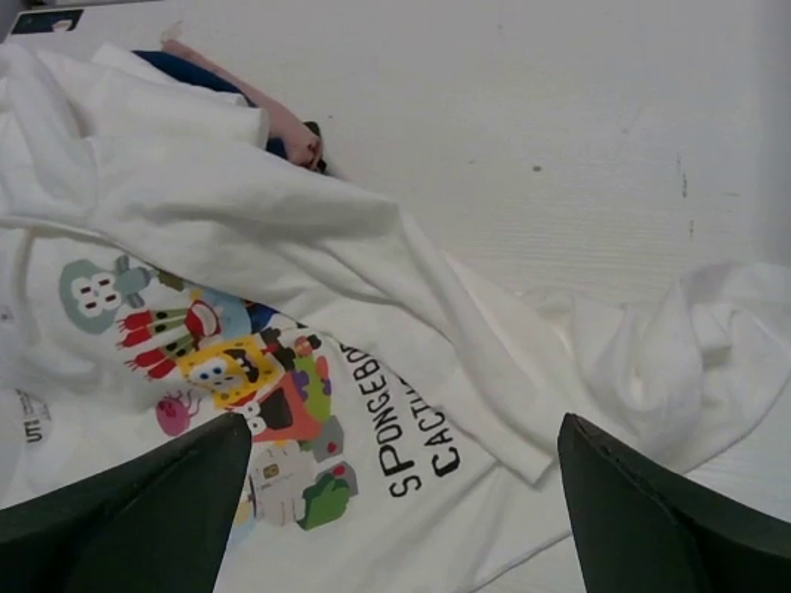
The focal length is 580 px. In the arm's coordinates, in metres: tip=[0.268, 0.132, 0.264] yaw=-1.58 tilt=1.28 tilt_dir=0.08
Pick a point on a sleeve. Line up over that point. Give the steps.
Sleeve: pixel (679, 370)
Going straight down, the gripper lands at: (522, 527)
Offset right in the image ≈ 0.099 m
Offset up in the image ≈ 0.079 m
Image right, in the arm's axes = (cos(yaw), sin(yaw)) = (cos(-1.58), sin(-1.58)) = (-0.009, -1.000)
Image up, in the arm's axes = (-sin(yaw), cos(yaw)) = (1.000, -0.009)
Move = offset right × image right + offset up × image up = 0.099 × (-0.009, -1.000) + 0.079 × (1.000, -0.009) = (0.078, -0.100) m
New position = tip + move = (0.268, 0.132) + (0.078, -0.100) = (0.346, 0.032) m
Distance to move = √(0.078² + (-0.100)²) = 0.127 m
Lined up to begin with (within 0.02 m)? 0.127 ≥ 0.02, so no
